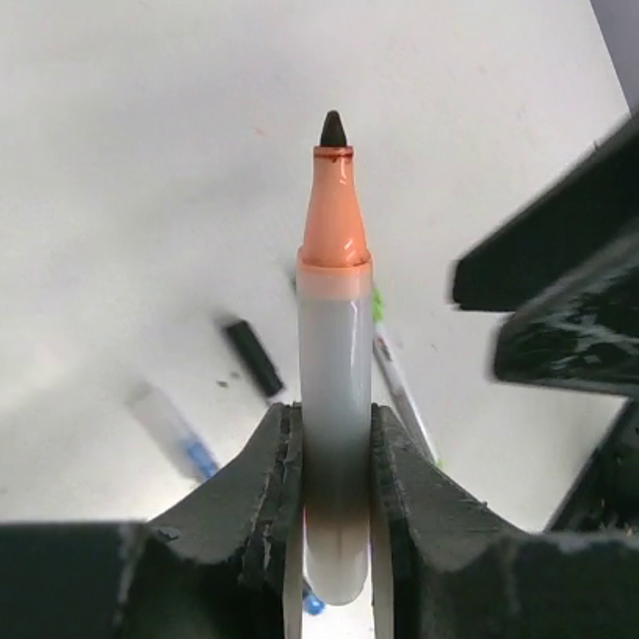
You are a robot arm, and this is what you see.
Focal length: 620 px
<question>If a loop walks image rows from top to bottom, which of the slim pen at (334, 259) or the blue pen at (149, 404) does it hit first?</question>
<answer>The slim pen.</answer>
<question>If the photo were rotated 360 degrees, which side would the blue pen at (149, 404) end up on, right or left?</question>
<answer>Left.</answer>
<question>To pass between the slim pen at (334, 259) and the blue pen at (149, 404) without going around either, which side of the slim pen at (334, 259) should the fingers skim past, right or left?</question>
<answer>Left.</answer>
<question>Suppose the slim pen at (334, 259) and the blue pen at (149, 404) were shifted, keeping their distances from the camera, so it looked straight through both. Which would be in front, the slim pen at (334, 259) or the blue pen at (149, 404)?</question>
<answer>The slim pen.</answer>
